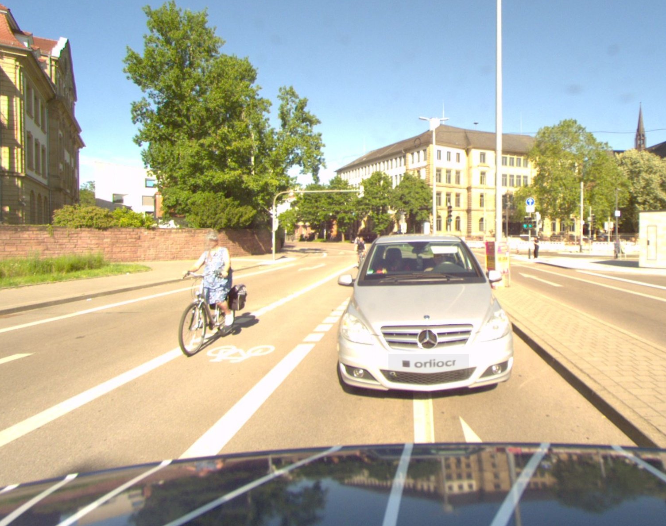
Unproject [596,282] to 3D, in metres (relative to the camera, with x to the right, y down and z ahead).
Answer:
(9.96, 0.75, 13.55)

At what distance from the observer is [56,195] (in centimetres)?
4556

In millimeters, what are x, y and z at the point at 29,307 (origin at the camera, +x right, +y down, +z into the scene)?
(-7383, 1074, 11994)

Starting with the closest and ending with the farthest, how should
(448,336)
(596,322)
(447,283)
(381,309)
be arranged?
(448,336), (381,309), (447,283), (596,322)

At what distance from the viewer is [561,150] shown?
192 ft

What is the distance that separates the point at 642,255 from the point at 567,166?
46.1 metres

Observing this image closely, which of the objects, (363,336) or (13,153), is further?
(13,153)

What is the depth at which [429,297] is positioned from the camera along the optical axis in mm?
4181

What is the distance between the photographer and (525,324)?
256 inches

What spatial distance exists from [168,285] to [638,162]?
74933 millimetres

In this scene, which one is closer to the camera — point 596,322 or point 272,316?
point 596,322

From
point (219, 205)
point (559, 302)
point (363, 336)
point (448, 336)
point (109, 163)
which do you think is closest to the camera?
point (448, 336)

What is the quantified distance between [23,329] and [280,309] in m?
4.99

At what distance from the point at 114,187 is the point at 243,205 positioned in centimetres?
5953

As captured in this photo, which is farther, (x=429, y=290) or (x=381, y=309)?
(x=429, y=290)

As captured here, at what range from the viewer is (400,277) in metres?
5.70

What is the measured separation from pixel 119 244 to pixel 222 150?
34.2 feet

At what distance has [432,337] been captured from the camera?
3.49 metres

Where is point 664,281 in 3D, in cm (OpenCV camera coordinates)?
(1230, 74, 1285)

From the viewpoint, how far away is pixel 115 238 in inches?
1085

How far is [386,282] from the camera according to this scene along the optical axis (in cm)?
578

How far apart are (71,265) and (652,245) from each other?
2578cm

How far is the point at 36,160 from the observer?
1555 inches
